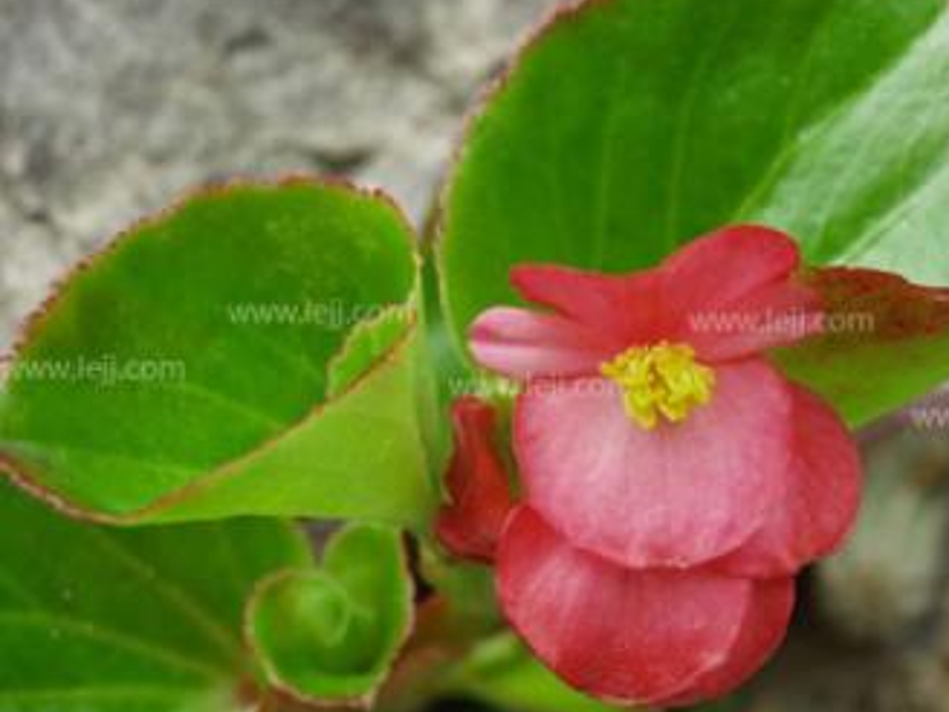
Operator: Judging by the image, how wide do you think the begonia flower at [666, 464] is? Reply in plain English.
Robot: Edge to edge, the begonia flower at [666, 464] spans 32 millimeters.
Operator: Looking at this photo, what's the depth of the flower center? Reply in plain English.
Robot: The distance from the camera to the flower center is 216 millimeters.
